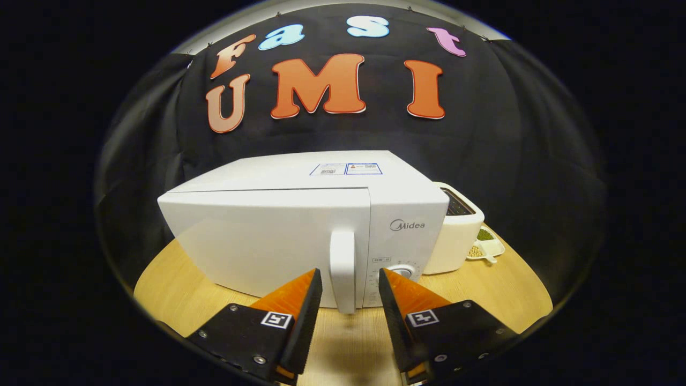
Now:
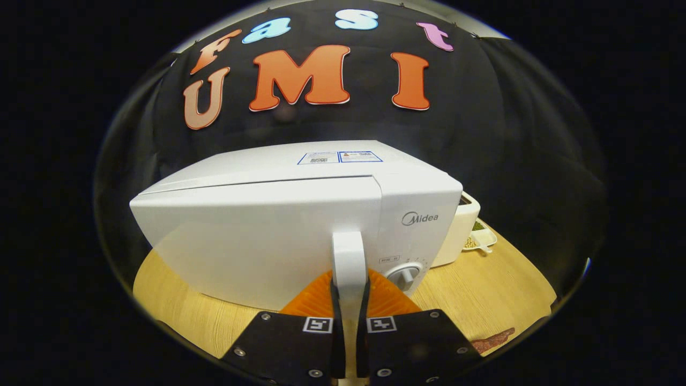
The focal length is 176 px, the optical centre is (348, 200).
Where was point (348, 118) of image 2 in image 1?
[365, 127]
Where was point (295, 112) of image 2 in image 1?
[315, 120]
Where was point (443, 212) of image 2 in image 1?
[429, 221]
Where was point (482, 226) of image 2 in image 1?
[492, 236]
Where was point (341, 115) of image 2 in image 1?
[358, 124]
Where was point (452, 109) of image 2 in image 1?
[467, 117]
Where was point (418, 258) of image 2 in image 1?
[410, 261]
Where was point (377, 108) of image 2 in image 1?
[392, 117]
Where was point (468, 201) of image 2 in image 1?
[473, 211]
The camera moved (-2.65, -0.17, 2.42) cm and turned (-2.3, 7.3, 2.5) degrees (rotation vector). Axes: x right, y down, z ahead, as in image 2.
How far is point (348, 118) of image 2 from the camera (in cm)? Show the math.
In image 1: (365, 127)
Lens distortion: too large to triangulate
Depth ≈ 54.2 cm
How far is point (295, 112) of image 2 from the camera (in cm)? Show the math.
In image 1: (315, 120)
Lens distortion: too large to triangulate
Depth ≈ 51.3 cm
